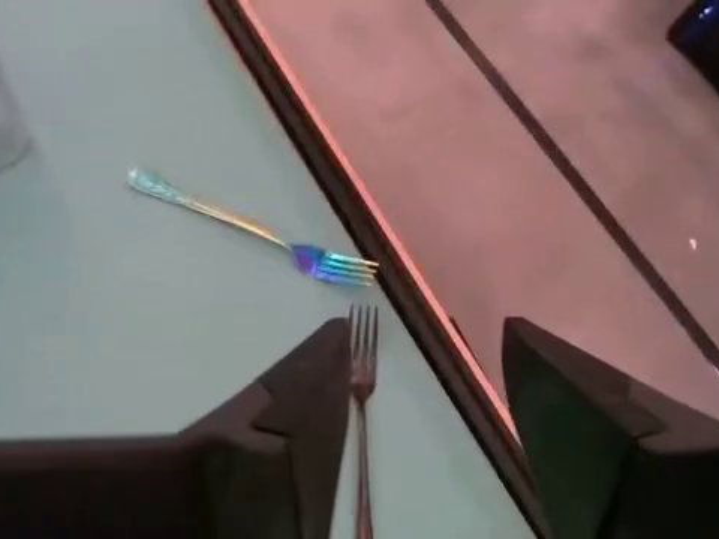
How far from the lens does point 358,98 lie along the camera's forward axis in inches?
62.89

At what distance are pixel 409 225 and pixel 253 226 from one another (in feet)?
3.533

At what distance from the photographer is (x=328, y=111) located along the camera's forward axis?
1.544m

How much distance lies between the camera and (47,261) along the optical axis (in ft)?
1.126

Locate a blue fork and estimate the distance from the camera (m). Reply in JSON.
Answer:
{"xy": [250, 225], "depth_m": 0.387}

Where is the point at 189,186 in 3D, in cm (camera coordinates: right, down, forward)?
(-13.5, -6.6, 39.1)

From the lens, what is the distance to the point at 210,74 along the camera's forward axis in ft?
1.446

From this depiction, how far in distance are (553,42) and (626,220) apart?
843 mm

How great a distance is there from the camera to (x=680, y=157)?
1867mm

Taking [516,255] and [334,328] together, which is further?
[516,255]

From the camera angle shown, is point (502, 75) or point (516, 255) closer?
point (516, 255)

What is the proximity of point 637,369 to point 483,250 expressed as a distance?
1.904 feet

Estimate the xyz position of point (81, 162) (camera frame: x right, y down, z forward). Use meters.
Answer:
(-0.213, -0.082, 0.379)

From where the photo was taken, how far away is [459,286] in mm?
1388

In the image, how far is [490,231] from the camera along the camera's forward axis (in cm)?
149.8

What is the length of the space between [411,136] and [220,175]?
1261mm

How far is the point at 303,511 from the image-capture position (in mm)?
71

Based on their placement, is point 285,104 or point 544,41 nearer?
point 285,104

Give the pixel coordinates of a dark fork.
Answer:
[361, 373]
